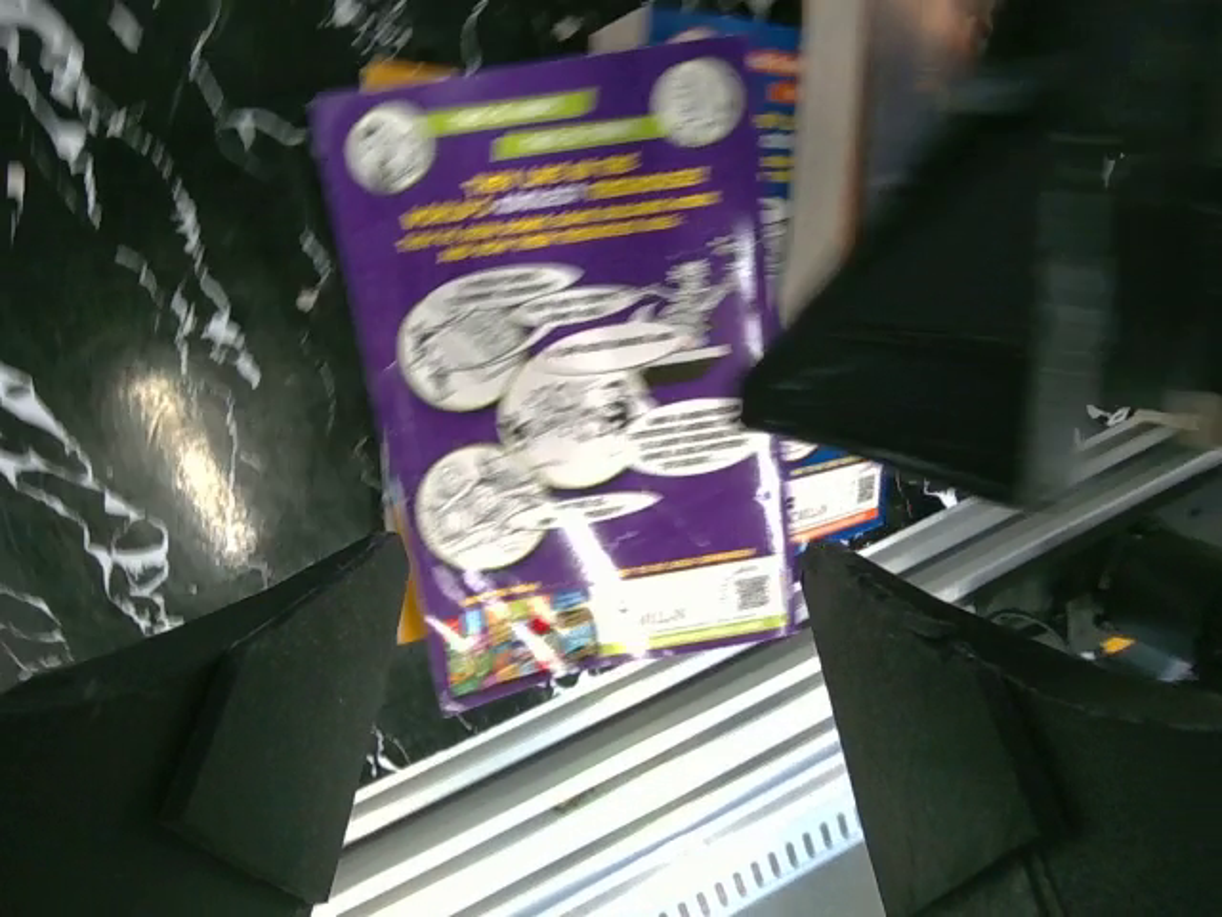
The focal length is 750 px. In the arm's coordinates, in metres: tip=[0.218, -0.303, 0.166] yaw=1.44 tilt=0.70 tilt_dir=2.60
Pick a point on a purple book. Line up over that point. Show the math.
Purple book: pixel (573, 363)
Where the gripper would land: (507, 456)
Gap right in the picture ≈ 0.020 m
Gap up in the picture ≈ 0.031 m
Picture right, in the arm's axes = (cos(yaw), sin(yaw)) = (cos(1.44), sin(1.44)) = (0.130, 0.991)
Picture up, in the arm's axes = (-sin(yaw), cos(yaw)) = (-0.991, 0.130)
Move = gap right * picture right + gap up * picture up = 0.020 * (0.130, 0.991) + 0.031 * (-0.991, 0.130) = (-0.028, 0.024) m
Goal = tip + move = (0.218, -0.303) + (-0.028, 0.024) = (0.190, -0.279) m
Distance to move = sqrt((-0.028)^2 + 0.024^2) = 0.037 m
Already lined up (within 0.02 m)? 0.037 >= 0.02, so no
